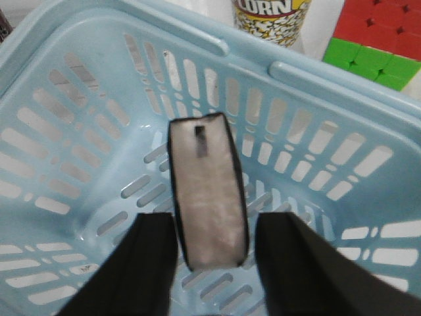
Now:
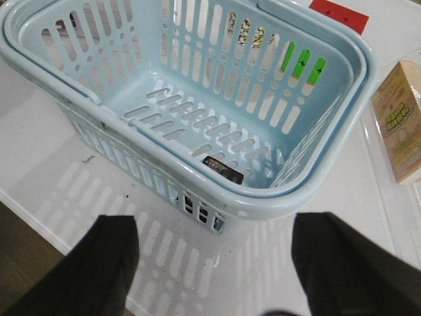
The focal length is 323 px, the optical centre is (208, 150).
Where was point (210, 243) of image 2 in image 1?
out of view
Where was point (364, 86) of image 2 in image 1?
out of view
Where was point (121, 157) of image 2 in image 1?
hidden
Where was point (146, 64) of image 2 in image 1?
[135, 119]
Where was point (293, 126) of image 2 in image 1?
[343, 196]
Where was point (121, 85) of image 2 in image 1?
[110, 156]
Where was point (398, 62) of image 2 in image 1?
out of view
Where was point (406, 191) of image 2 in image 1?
out of view
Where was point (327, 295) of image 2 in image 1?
on the gripper
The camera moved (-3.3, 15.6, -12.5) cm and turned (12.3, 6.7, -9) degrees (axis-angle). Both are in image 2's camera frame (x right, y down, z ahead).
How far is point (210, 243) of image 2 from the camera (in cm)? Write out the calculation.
In image 1: out of view, so can't triangulate
Estimated depth ≈ 38.6 cm
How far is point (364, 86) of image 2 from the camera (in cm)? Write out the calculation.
In image 1: out of view, so can't triangulate
Estimated depth ≈ 28.6 cm
